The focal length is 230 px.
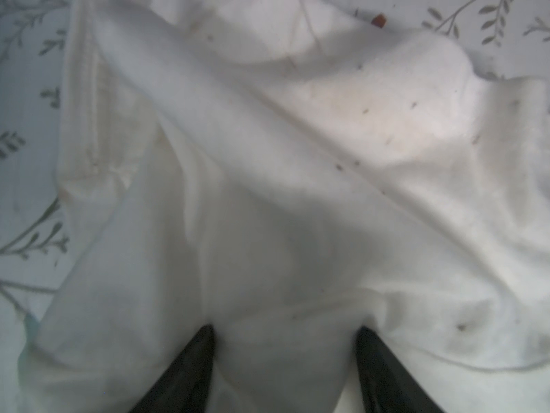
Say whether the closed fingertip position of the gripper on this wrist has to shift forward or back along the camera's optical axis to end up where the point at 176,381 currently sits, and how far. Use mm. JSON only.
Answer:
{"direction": "back", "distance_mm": 27}

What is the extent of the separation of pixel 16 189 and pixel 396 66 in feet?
0.57

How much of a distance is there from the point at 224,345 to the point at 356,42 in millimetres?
131

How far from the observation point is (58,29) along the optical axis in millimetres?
112

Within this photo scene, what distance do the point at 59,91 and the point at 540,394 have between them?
0.24m

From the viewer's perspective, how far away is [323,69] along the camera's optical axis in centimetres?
9.5

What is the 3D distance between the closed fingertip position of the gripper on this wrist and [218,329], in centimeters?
2.7

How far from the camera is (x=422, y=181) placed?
91mm

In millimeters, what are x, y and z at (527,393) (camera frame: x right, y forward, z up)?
(102, 88, -70)

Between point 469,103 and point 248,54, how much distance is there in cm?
9.4

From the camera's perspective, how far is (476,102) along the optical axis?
92mm

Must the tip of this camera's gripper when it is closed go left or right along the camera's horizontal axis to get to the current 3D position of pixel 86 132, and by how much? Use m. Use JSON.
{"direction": "left", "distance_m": 0.086}

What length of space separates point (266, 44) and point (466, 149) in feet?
0.30

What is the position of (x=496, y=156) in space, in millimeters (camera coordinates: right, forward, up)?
(90, 90, 19)

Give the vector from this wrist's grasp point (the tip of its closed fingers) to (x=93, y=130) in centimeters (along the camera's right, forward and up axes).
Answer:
(-8.3, 1.1, 8.2)

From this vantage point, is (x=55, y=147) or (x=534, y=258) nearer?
(x=534, y=258)

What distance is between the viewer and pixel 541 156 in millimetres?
89

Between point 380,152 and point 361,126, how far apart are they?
0.01 metres

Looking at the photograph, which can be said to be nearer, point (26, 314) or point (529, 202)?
point (529, 202)

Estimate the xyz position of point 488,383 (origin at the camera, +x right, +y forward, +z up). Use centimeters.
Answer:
(8.7, 9.0, -6.7)

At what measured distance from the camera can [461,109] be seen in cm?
9.1

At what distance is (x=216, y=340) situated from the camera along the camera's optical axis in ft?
0.32

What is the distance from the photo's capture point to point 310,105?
0.308ft

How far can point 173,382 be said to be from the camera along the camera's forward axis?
2.64 inches
